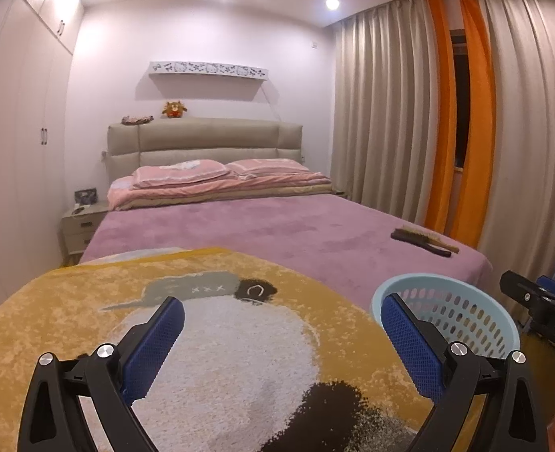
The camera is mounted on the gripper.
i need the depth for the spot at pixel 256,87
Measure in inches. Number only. 89.8
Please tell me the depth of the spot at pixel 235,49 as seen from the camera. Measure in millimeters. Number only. 2033
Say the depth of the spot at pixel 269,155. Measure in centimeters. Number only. 236.1
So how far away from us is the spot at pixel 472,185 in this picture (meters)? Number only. 1.375
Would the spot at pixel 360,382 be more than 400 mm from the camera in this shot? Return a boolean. false
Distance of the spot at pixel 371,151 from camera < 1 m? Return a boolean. false
